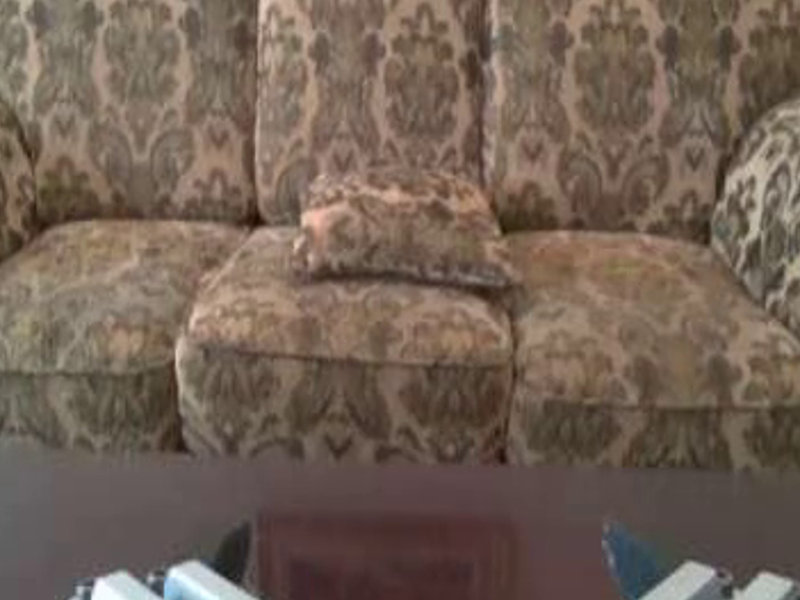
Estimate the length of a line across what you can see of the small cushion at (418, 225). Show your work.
Real size ≈ 37.4 cm
Edges: (301, 218), (497, 231)
Size in the image = √((497 - 301)² + (231 - 218)²) = 196 px
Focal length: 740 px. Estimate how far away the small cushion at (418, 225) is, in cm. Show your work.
Depth = focal length · real size / size in the image = 740 · 37.4 / 196 = 141.2 cm
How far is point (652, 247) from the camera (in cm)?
164.6
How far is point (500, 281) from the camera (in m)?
1.373
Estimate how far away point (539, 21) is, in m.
1.701
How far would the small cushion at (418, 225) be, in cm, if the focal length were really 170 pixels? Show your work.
Depth = focal length · real size / size in the image = 170 · 37.4 / 196 = 32.4 cm
